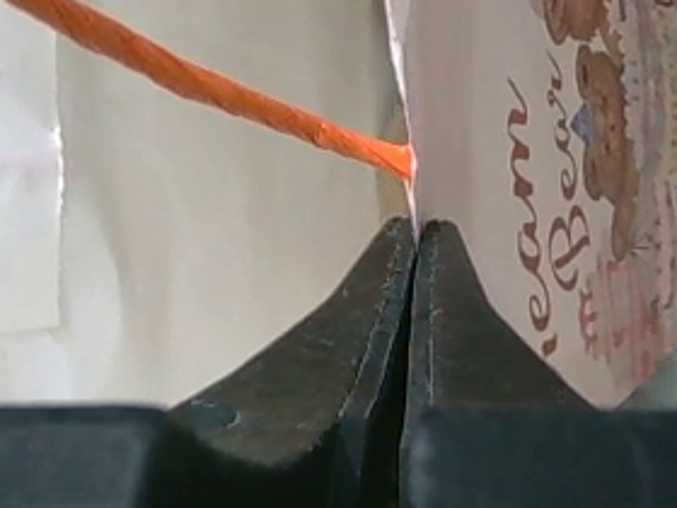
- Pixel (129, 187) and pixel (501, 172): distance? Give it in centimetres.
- Approximately 13.8 centimetres.
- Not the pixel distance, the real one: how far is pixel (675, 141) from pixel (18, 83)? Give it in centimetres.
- Approximately 22.8 centimetres.
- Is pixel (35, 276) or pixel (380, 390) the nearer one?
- Pixel (380, 390).
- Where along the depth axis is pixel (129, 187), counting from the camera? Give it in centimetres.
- Approximately 27.7 centimetres.
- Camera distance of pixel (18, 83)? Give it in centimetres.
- Approximately 25.1 centimetres.
